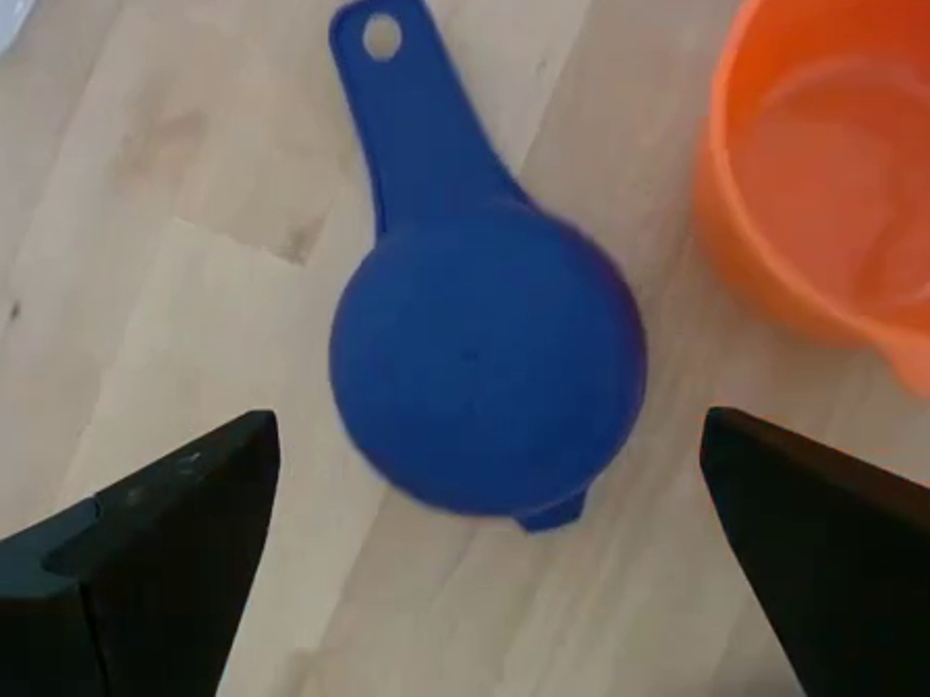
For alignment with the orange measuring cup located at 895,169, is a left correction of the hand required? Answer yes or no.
No

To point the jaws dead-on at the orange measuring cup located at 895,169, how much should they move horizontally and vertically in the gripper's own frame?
Right by 10.5 centimeters, then up by 3.6 centimeters

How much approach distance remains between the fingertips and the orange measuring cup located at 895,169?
7.4 centimeters

